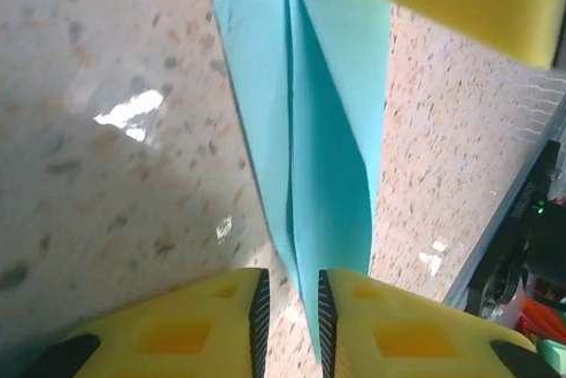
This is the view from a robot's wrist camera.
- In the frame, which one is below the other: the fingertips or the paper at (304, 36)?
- the fingertips
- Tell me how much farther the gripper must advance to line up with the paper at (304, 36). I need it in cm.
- 1.9 cm
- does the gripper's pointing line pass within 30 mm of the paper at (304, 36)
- nope
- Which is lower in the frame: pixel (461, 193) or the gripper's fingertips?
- the gripper's fingertips
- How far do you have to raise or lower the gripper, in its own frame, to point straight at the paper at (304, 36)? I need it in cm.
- up: 4.8 cm
